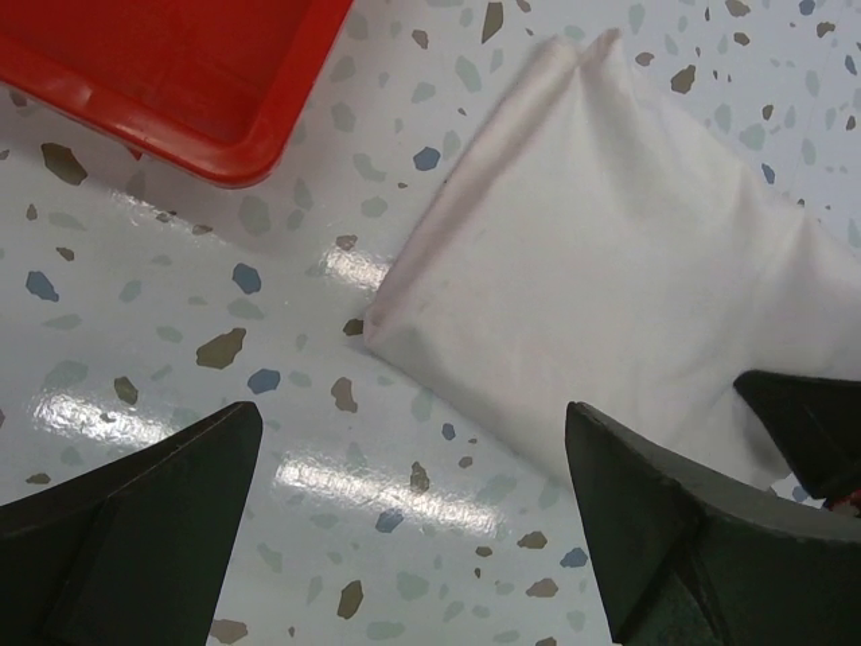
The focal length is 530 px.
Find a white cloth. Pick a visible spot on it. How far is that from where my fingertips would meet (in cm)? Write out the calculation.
Where the fingertips would meet: at (410, 414), depth ≈ 14.8 cm
White cloth: at (599, 259), depth ≈ 29.4 cm
Forward = object depth - fingertip depth = 29.4 - 14.8 = 14.6 cm
Right of the fingertips ≈ 9.8 cm
Down from the fingertips ≈ -6.3 cm
Straight-line distance = √(forward² + right² + down²) = √(14.6² + 9.8² + (-6.3)²) = 18.7 cm
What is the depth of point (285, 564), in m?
0.264
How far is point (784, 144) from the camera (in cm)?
36.6
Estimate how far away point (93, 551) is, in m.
0.076
